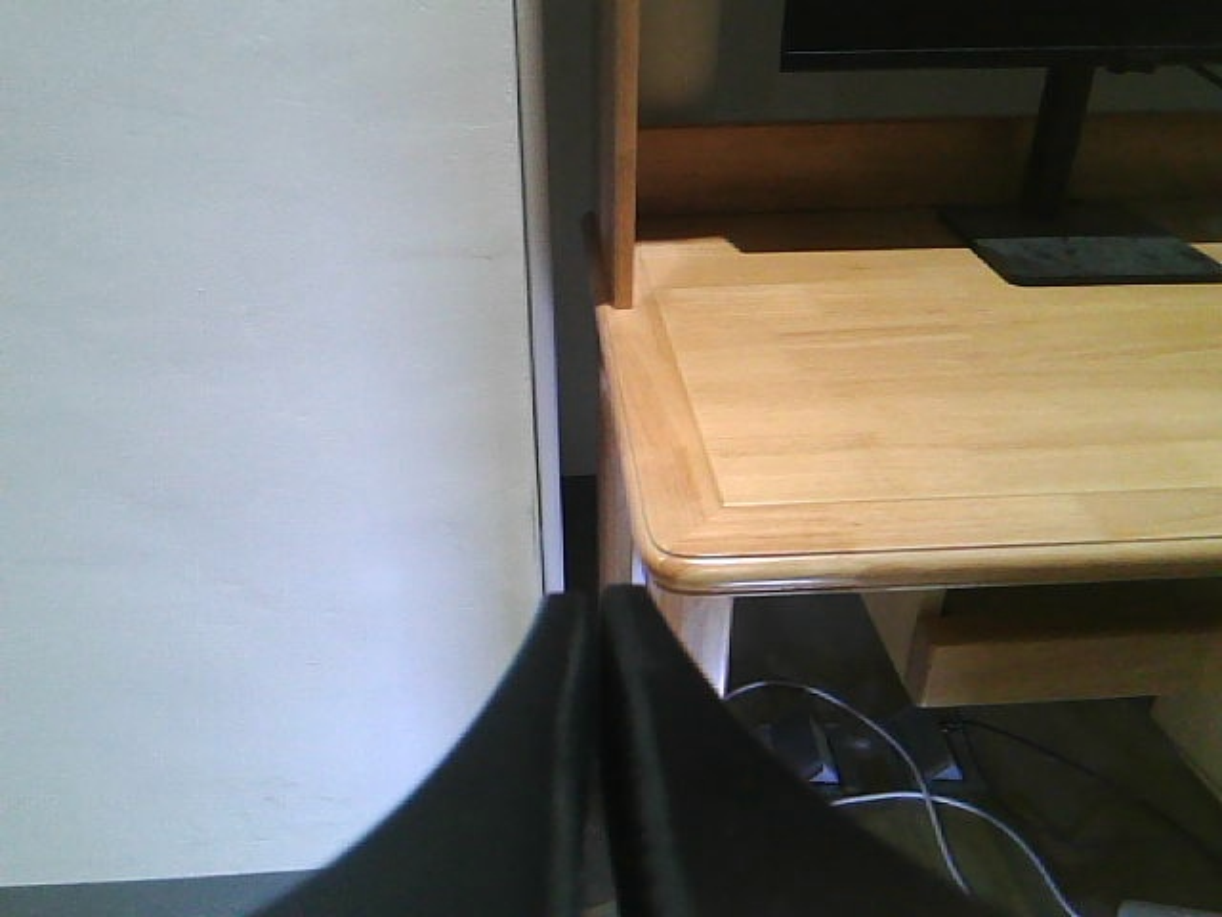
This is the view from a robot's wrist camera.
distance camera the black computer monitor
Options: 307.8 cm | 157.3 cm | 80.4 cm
80.4 cm
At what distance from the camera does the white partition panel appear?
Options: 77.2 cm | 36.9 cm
77.2 cm
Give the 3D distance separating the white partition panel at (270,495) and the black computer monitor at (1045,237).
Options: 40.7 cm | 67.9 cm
67.9 cm
